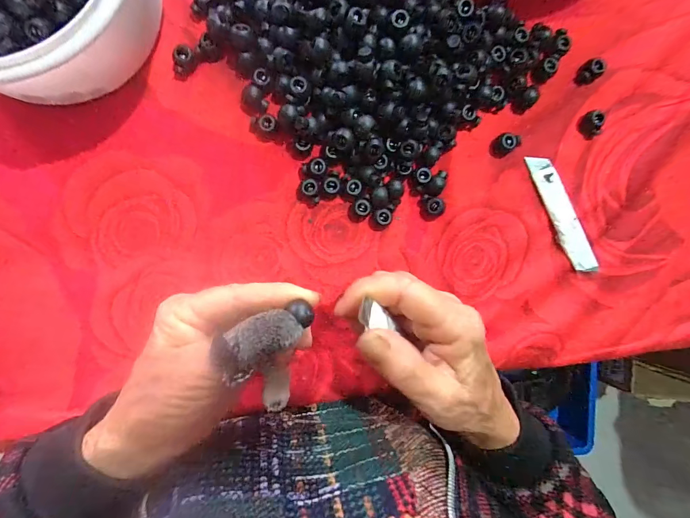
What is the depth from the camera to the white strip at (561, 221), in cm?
27.9
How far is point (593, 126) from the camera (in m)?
0.27
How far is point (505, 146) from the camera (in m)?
0.27
